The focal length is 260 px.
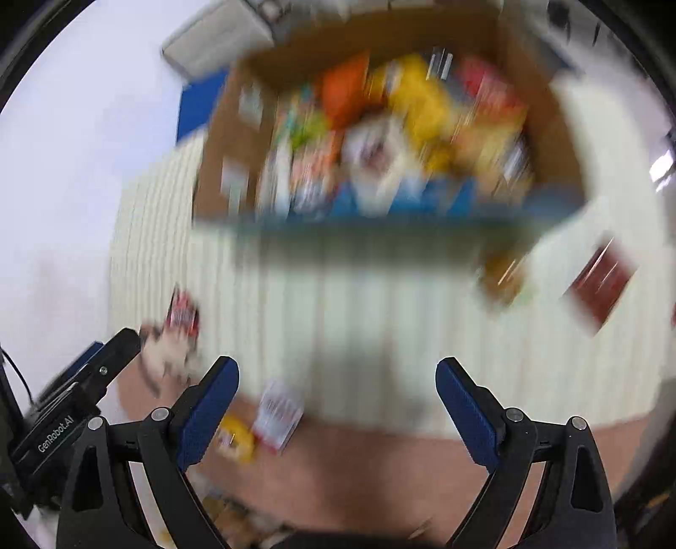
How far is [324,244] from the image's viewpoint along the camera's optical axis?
0.945 feet

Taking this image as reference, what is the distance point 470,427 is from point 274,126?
1.255 feet

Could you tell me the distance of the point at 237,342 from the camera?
0.340 meters

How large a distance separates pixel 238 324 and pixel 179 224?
0.238 m

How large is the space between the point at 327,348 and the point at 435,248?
0.509ft

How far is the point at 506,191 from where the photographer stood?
0.163 metres

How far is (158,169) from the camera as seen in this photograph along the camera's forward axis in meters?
0.459

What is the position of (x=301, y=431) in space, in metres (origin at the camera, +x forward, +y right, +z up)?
(0.295, -0.052, -0.186)

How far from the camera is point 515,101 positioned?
17.4cm

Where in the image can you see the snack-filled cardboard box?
(545,126)

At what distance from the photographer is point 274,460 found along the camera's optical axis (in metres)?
0.313

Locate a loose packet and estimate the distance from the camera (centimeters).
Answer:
(277,415), 28.2 centimeters

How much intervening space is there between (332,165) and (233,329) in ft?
0.833

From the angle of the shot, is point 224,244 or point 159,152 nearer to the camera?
point 224,244

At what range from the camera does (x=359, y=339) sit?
0.878 feet

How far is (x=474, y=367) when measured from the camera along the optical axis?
0.731 ft

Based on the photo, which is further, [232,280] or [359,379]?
[232,280]

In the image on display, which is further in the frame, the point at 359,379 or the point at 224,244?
the point at 224,244

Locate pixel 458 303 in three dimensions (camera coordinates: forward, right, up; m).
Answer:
(0.232, 0.111, -0.017)
